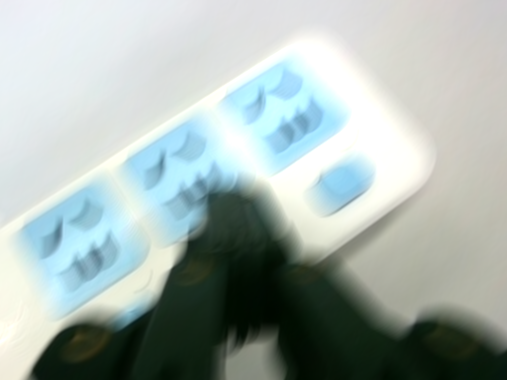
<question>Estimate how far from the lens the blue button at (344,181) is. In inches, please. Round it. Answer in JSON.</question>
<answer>{"answer_in": 5}</answer>
